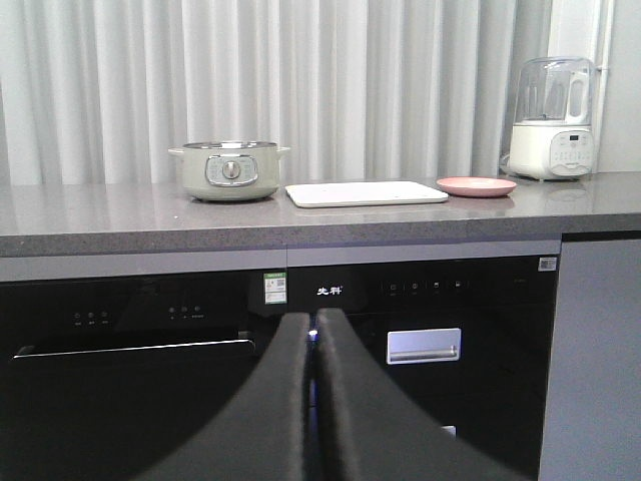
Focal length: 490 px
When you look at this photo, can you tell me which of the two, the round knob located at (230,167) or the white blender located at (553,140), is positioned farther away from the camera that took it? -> It's the white blender.
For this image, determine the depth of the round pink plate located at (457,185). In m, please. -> The round pink plate located at (457,185) sits about 1.353 meters away.
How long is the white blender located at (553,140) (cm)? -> Maybe 36.3 centimeters.
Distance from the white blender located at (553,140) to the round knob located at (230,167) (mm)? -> Just about 941 millimeters.
